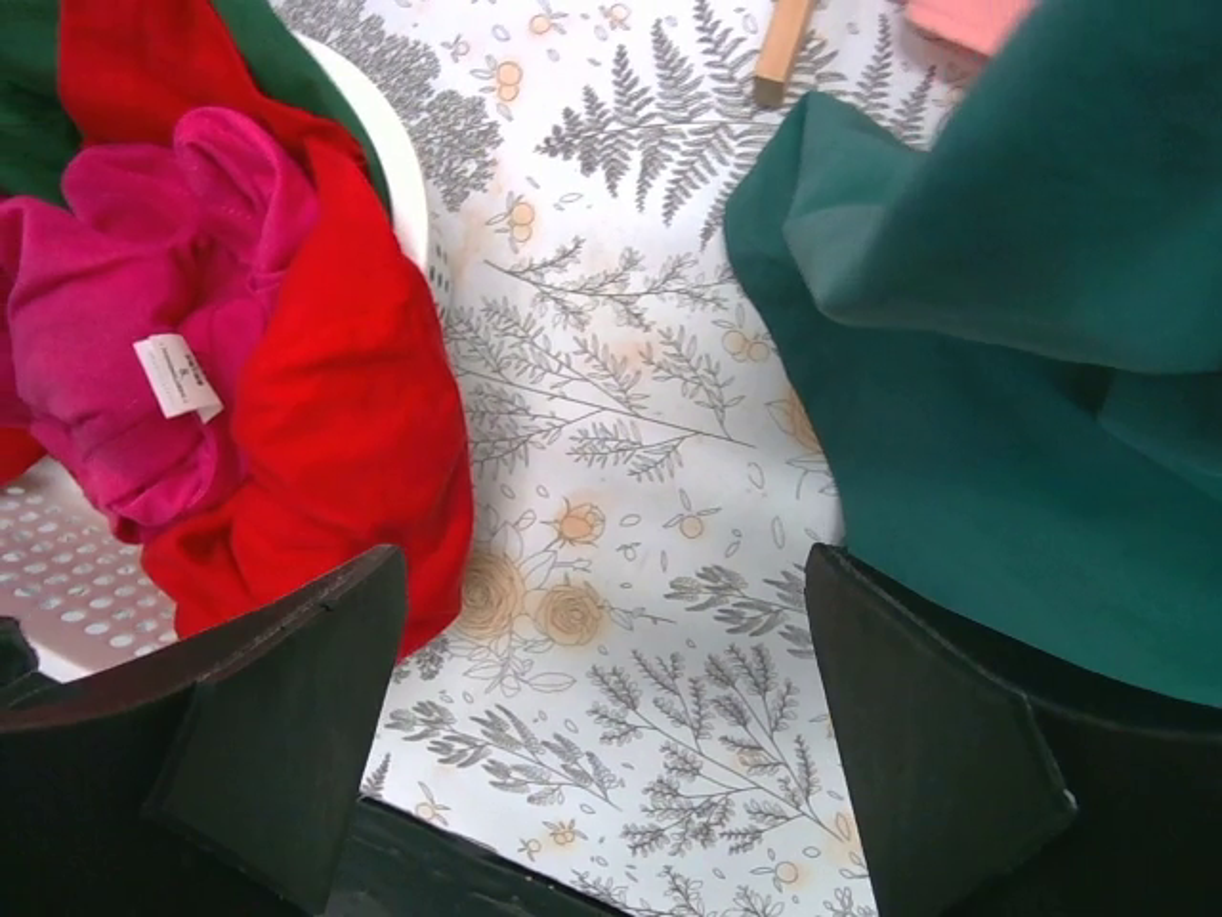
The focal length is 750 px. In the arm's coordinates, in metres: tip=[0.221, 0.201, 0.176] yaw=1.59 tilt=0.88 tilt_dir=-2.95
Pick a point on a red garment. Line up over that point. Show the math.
Red garment: at (350, 430)
Where the gripper would land: (690, 508)
Offset right in the image ≈ -0.091 m
Offset up in the image ≈ 0.029 m
Image right, in the arm's axes = (cos(yaw), sin(yaw)) = (cos(1.59), sin(1.59)) = (-0.019, 1.000)
Image up, in the arm's axes = (-sin(yaw), cos(yaw)) = (-1.000, -0.019)
Move = offset right · image right + offset up · image up = -0.091 · (-0.019, 1.000) + 0.029 · (-1.000, -0.019) = (-0.027, -0.092) m
Goal = tip + move = (0.221, 0.201) + (-0.027, -0.092) = (0.194, 0.109) m
Length of the move = √((-0.027)² + (-0.092)²) = 0.096 m
Lined up before moving (within 0.02 m)? 0.096 ≥ 0.02, so no
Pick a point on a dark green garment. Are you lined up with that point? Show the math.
Dark green garment: at (1062, 419)
Where the gripper would land: (690, 508)
Offset right in the image ≈ 0.126 m
Offset up in the image ≈ 0.033 m
Image right, in the arm's axes = (cos(yaw), sin(yaw)) = (cos(1.59), sin(1.59)) = (-0.019, 1.000)
Image up, in the arm's axes = (-sin(yaw), cos(yaw)) = (-1.000, -0.019)
Move = offset right · image right + offset up · image up = 0.126 · (-0.019, 1.000) + 0.033 · (-1.000, -0.019) = (-0.035, 0.125) m
Goal = tip + move = (0.221, 0.201) + (-0.035, 0.125) = (0.186, 0.326) m
Length of the move = √((-0.035)² + 0.125²) = 0.130 m
Lined up (within 0.02 m)? 0.130 ≥ 0.02, so no
